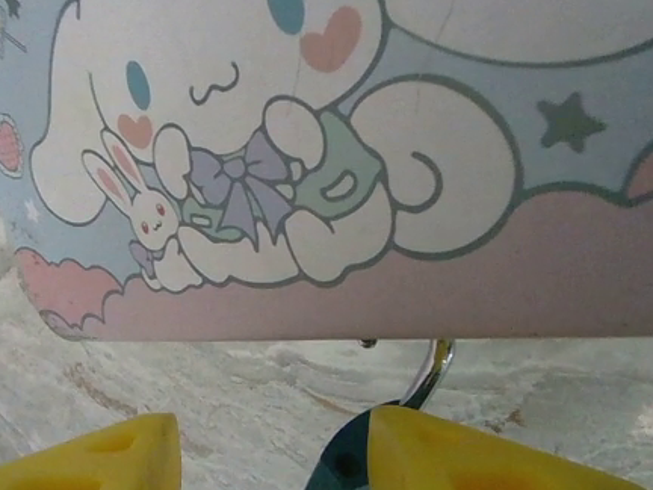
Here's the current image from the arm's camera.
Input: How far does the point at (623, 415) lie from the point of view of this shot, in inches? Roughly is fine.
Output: The depth is 6 in.
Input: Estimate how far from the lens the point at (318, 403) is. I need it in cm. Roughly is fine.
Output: 21 cm from the camera.
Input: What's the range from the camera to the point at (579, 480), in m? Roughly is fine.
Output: Its depth is about 0.07 m.
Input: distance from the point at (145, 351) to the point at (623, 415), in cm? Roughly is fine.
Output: That's roughly 19 cm.
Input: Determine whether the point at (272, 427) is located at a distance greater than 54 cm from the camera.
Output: No.
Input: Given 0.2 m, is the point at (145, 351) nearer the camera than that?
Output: No.
